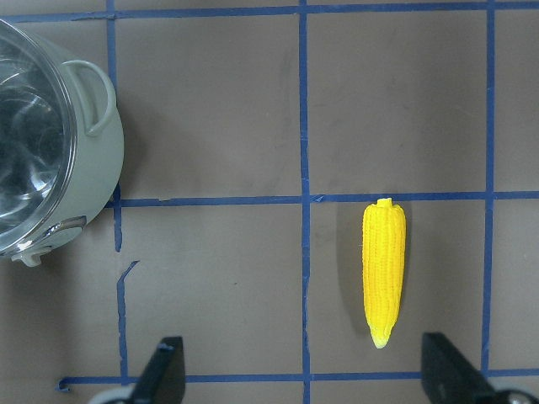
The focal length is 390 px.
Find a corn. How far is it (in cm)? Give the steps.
Location: (384, 220)
Edges: (380, 348), (385, 199)
Apparent size = √((385 − 380)² + (348 − 199)²) = 149 px
Real size ≈ 18.7 cm
Distance = focal length × real size ÷ apparent size = 390 × 18.7 ÷ 149 = 48.9 cm
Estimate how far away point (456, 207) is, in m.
0.500
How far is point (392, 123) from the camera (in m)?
0.493
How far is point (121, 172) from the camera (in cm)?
50.1
